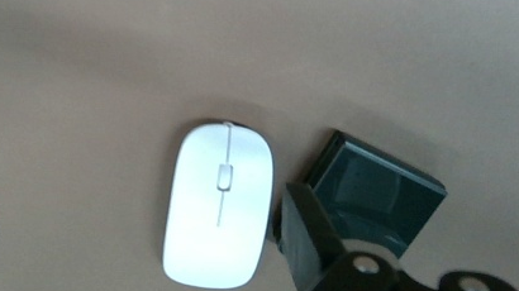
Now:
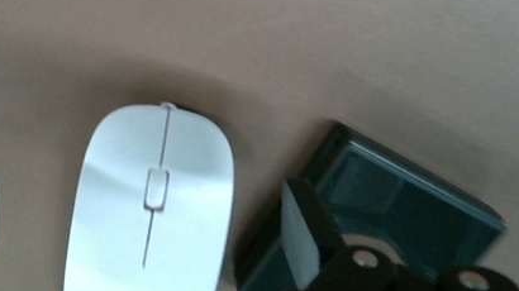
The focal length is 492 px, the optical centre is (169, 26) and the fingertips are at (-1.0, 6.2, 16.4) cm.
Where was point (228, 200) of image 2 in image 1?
[270, 183]
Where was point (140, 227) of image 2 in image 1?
[215, 201]
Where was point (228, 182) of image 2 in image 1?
[269, 171]
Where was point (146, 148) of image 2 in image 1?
[217, 151]
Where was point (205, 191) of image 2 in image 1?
[255, 177]
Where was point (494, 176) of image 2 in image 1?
[440, 161]
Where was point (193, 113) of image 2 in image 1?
[244, 128]
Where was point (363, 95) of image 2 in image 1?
[353, 112]
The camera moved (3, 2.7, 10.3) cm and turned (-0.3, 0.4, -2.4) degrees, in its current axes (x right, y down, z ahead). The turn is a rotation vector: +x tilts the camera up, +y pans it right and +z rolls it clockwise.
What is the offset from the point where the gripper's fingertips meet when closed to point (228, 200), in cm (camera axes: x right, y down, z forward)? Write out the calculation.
Same point in image 1: (270, 183)
Lens distortion: small
Corrected for the turn = (270, 183) rotated by (0.3, -0.4, 2.4) degrees = (260, 184)
Disparity in x = 260 - 228 = 32 px
Pixels from centre = 260 - 169 = 91 px
Depth = (focal length * move right - pixels from centre * move ahead) / disparity = (492 * 3 - 91 * 10.3) / 32 = (1476 - 937.3) / 32 = 538.7 / 32 = 16.8 cm
Right of the camera = (x - centre x) * depth / focal length = (228 - 169) * 16.8 / 492 = 2.0 cm
Down from the camera = (y - centre y) * depth / focal length = (200 - 26) * 16.8 / 492 = 5.9 cm
From the fingertips = (right, down, depth) - fingertips = (2.0, 5.9, 16.8) - (-1.0, 6.2, 16.4) = (3.0, -0.3, 0.4) cm
Between the fingers? maybe
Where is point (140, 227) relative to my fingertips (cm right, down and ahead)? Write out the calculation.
Same point in image 1: (215, 201)
Lens distortion: small
Corrected for the turn = (215, 201) rotated by (0.3, -0.4, 2.4) degrees = (204, 200)
Disparity in x = 204 - 140 = 64 px
Pixels from centre = 204 - 169 = 35 px
Depth = (focal length * move right - pixels from centre * move ahead) / disparity = (492 * 3 - 35 * 10.3) / 64 = (1476 - 360.5) / 64 = 1115.5 / 64 = 17.4 cm
Right of the camera = (x - centre x) * depth / focal length = (140 - 169) * 17.4 / 492 = -1.0 cm
Down from the camera = (y - centre y) * depth / focal length = (227 - 26) * 17.4 / 492 = 7.1 cm
From the fingertips = (right, down, depth) - fingertips = (-1.0, 7.1, 17.4) - (-1.0, 6.2, 16.4) = (0.0, 0.9, 1.0) cm
Between the fingers? maybe
